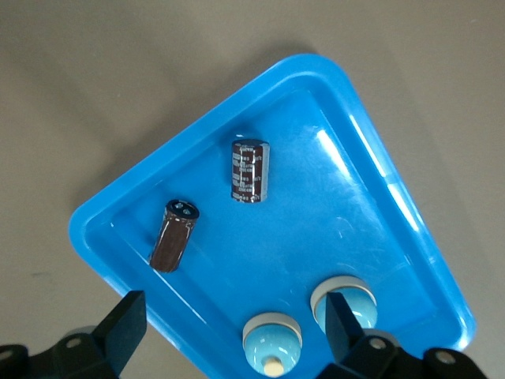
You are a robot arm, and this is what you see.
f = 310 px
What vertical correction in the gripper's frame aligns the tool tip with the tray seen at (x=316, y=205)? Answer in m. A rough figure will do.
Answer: up 0.04 meters
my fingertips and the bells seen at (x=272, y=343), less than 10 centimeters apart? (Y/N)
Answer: N
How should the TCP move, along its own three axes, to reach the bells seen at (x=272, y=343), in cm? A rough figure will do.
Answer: right 3 centimeters, down 10 centimeters, forward 13 centimeters
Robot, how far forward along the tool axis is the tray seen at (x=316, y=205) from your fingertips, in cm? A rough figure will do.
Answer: 12 centimeters
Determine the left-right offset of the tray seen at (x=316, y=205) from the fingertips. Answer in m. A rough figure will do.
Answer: right 0.06 meters
